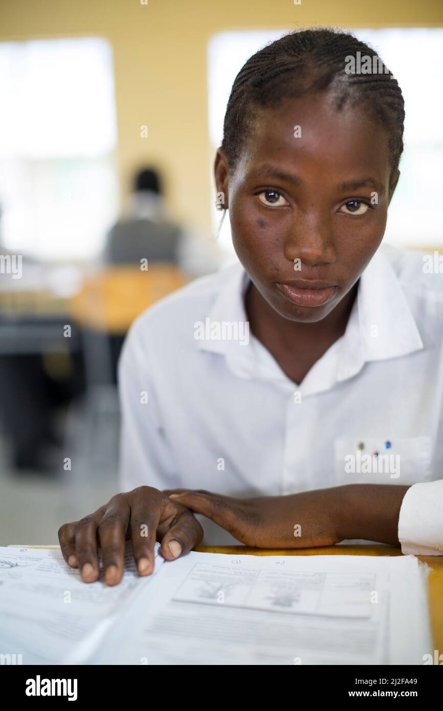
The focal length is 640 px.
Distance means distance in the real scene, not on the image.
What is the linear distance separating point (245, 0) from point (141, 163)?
55.7 inches

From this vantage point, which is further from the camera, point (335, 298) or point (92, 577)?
point (335, 298)

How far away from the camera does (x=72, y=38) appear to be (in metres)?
4.95

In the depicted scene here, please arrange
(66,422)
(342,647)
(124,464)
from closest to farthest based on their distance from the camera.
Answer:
(342,647) < (124,464) < (66,422)

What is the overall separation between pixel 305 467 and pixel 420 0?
4.63 metres

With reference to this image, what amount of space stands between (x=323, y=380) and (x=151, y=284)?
1.65m

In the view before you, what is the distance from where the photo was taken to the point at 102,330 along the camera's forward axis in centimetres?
259

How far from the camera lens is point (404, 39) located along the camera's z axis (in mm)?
4582

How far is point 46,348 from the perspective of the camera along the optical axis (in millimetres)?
2686

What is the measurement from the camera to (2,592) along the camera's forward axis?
603 millimetres

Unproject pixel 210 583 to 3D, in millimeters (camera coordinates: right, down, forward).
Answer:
(-11, 219, 618)

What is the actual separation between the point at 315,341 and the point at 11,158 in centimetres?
470

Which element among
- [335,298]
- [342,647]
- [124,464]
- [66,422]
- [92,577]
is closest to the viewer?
[342,647]

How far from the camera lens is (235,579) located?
627 mm

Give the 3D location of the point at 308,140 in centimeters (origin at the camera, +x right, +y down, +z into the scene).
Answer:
(9, -22, 67)

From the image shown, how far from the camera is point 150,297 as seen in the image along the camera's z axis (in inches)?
99.2

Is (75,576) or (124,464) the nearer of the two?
(75,576)

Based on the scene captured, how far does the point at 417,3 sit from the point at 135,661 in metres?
5.07

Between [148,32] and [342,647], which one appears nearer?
[342,647]

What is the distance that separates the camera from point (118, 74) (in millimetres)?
5000

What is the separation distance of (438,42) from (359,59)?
450 centimetres

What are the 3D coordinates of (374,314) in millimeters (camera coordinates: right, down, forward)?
(223, -59, 942)

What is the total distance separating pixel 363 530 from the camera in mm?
724
